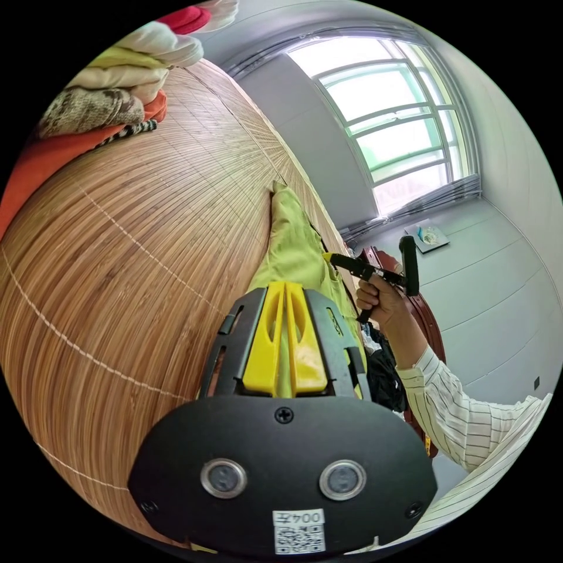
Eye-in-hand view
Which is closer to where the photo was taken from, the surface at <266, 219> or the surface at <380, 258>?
the surface at <266, 219>

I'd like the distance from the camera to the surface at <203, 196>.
about 13.6 centimetres

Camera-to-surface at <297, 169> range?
about 85.8 centimetres

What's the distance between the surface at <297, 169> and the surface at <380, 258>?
about 146.5 centimetres

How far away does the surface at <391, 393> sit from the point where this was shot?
about 58.3 centimetres

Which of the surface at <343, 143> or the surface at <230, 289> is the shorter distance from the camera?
the surface at <230, 289>

